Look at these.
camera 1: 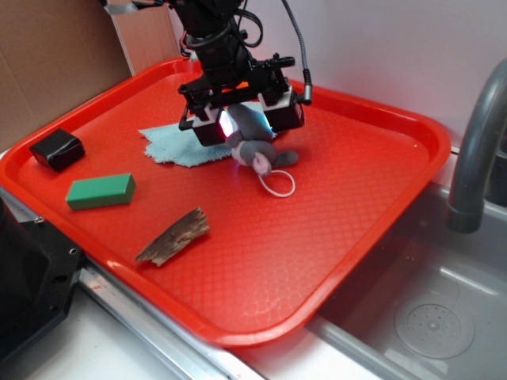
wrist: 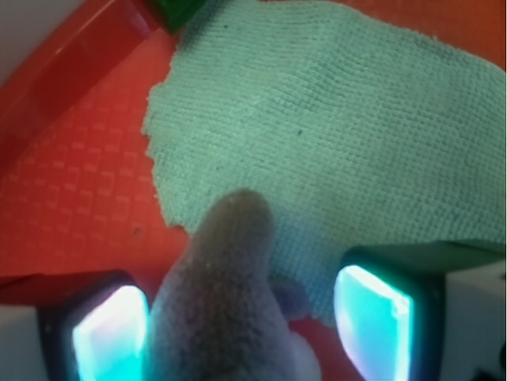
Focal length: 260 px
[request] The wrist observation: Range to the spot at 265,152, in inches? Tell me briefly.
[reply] Its depth is about 3.2 inches.
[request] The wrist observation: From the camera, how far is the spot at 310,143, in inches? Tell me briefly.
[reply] Close to 3.1 inches.
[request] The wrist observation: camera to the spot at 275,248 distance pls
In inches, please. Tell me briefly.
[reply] 3.1 inches or so.
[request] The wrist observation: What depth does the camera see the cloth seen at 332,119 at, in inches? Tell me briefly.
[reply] Depth: 3.1 inches.
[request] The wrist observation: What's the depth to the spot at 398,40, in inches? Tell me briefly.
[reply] I'd say 3.0 inches.
